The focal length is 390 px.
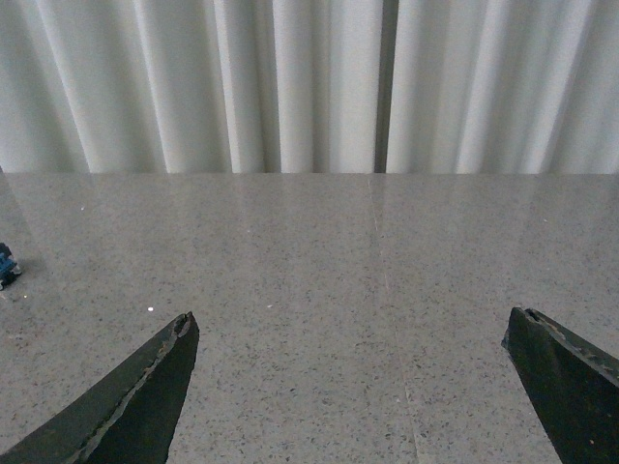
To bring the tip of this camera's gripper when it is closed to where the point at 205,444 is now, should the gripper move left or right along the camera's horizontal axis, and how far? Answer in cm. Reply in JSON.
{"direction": "left", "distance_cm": 7.3}

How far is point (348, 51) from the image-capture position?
55.1cm

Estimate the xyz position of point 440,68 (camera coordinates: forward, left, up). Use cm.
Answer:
(56.9, -19.4, 25.1)

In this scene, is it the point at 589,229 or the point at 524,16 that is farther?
the point at 524,16

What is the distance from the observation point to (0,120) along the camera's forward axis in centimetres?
60.8

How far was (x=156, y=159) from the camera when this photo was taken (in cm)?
67.5

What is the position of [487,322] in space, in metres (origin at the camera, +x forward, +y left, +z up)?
(0.326, -0.152, -0.073)

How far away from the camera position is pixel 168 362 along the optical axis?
0.082m

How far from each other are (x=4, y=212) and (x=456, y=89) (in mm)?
673

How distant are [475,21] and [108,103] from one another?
22.14 inches

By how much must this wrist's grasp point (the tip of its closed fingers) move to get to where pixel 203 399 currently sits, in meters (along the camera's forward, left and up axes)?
(0.165, 0.081, -0.090)

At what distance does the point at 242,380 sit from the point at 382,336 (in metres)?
0.115

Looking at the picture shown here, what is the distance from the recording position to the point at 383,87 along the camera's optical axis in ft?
1.917

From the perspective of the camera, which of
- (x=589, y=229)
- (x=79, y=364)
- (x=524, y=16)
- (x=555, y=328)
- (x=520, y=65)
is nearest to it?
(x=555, y=328)

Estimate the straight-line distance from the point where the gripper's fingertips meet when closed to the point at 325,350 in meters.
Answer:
0.212

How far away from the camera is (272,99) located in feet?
1.981

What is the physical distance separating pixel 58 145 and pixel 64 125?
4.1cm

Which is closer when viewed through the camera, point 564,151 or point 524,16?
point 524,16

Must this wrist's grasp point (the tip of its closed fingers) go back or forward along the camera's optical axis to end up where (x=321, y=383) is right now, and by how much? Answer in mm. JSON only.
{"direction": "forward", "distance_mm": 175}

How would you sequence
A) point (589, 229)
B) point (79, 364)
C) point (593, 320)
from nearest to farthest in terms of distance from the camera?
point (79, 364), point (593, 320), point (589, 229)

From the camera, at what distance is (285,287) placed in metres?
0.371

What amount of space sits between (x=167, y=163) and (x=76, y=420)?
2.062ft

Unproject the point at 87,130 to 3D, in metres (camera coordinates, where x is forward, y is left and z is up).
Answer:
(0.610, 0.355, 0.170)

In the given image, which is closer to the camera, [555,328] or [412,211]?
[555,328]

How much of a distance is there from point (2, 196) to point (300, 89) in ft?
1.549

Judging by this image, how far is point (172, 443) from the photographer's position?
0.239 meters

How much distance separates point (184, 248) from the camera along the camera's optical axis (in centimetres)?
43.4
